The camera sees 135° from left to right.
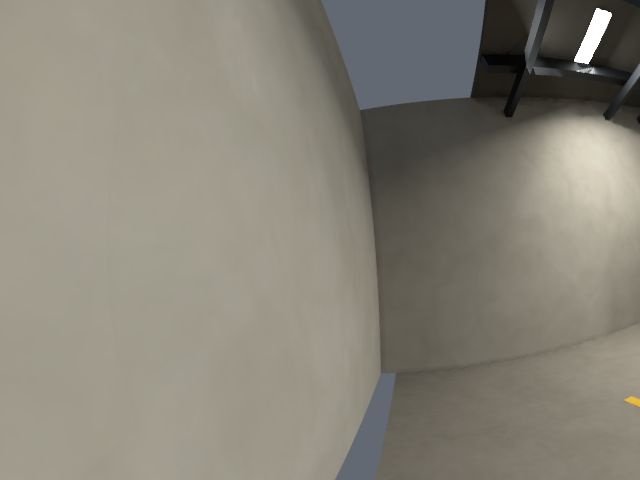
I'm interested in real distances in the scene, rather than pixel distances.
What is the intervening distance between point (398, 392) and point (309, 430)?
4.789 ft

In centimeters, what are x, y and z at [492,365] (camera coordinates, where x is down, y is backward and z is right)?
(117.2, -199.9, 161.1)

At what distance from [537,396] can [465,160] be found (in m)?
2.354

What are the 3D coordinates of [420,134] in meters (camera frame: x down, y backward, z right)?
(-1.197, -2.787, 1.140)

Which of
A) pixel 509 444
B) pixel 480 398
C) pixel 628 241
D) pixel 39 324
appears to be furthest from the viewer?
pixel 628 241

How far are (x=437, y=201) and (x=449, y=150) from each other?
2.076 feet

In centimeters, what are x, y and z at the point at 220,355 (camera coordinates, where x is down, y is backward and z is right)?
(16.9, -35.6, -14.6)

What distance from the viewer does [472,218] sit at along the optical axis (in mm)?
2433

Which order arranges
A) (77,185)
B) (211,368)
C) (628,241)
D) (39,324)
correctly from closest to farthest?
(39,324)
(77,185)
(211,368)
(628,241)

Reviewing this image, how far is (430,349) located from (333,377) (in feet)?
5.982

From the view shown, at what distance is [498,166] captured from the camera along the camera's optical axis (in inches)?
95.85

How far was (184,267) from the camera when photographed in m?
0.315

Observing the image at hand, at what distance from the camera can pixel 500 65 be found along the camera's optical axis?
74.01 inches

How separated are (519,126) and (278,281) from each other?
11.112 ft

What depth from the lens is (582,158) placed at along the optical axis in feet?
6.811

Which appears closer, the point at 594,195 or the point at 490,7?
the point at 490,7

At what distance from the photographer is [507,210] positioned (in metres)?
2.324

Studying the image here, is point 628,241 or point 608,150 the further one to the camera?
point 608,150

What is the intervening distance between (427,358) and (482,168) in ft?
6.681

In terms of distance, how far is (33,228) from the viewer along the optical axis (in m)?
0.132

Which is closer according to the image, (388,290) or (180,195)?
(180,195)

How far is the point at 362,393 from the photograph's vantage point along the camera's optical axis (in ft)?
4.579

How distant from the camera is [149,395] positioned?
0.729 feet
